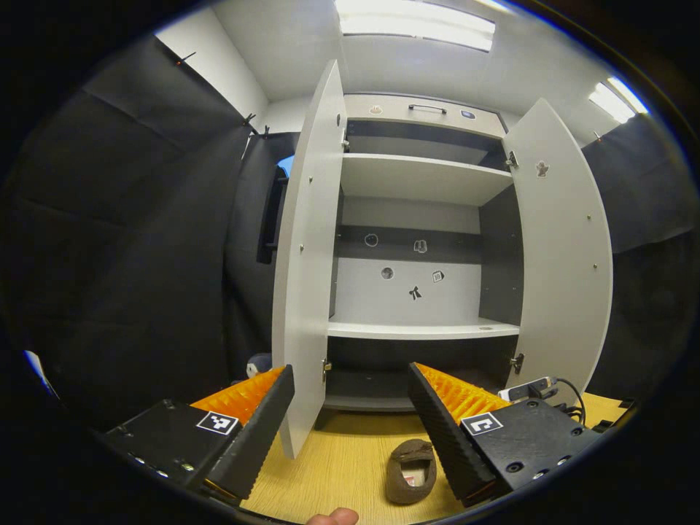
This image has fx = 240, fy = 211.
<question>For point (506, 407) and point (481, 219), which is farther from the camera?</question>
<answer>point (481, 219)</answer>
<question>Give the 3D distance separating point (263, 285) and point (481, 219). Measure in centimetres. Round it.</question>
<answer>approx. 92 centimeters</answer>
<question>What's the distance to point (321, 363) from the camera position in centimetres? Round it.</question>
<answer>approx. 43 centimeters</answer>
